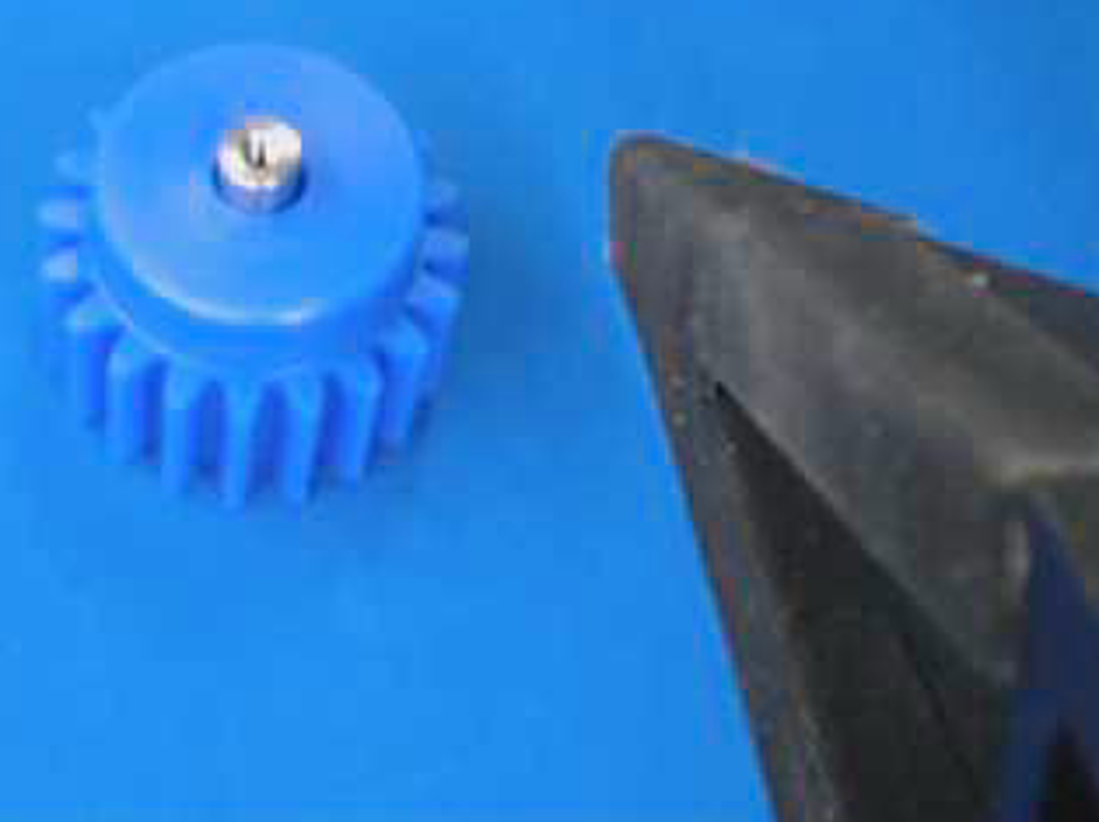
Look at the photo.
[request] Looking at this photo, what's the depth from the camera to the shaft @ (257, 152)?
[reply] about 33 cm
